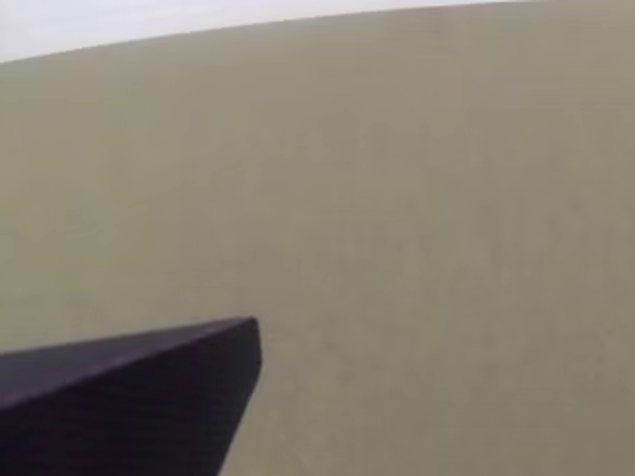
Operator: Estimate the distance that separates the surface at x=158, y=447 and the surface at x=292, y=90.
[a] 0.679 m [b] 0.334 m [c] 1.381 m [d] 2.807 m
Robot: b
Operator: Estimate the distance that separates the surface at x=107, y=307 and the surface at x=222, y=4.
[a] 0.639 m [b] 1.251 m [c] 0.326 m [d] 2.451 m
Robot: c
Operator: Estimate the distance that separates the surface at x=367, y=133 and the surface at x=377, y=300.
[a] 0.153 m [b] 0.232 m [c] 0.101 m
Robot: c
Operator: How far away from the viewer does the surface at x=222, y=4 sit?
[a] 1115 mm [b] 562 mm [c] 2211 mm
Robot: b
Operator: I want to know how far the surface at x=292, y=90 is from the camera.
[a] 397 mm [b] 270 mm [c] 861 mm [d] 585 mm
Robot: a
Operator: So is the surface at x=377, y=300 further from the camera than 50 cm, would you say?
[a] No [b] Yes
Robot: a
